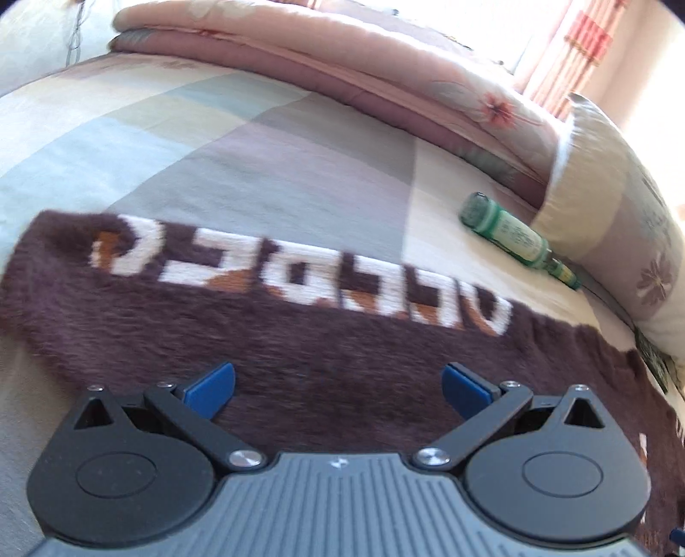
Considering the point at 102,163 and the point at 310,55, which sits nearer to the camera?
the point at 102,163

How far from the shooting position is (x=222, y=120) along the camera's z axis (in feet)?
1.160

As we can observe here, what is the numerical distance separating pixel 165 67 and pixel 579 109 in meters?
0.854

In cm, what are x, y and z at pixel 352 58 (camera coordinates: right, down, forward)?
(2.7, -44.9, 50.1)

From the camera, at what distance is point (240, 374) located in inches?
5.66

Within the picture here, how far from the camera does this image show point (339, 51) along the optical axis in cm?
49.8

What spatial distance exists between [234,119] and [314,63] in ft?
1.004

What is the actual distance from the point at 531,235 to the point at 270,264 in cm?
34.3

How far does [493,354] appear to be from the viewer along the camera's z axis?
217mm

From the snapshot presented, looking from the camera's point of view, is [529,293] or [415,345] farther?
[529,293]

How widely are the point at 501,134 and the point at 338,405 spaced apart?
1.976 feet

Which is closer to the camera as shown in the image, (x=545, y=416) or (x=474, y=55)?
(x=545, y=416)

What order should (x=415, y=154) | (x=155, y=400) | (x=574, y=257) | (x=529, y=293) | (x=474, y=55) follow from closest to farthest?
(x=155, y=400) → (x=529, y=293) → (x=574, y=257) → (x=415, y=154) → (x=474, y=55)

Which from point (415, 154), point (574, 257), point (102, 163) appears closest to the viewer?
point (102, 163)

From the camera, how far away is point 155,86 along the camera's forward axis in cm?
38.9

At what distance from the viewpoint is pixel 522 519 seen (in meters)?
0.036

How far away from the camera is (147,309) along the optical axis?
0.148m

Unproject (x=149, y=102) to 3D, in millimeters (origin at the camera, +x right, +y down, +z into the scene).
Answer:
(-274, -269, 340)

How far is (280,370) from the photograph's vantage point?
15.3 centimetres

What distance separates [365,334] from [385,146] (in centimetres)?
38.5

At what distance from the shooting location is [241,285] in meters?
0.182

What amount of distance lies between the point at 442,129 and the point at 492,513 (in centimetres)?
66.7

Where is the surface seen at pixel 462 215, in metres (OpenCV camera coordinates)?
(0.160, -0.095, 0.384)
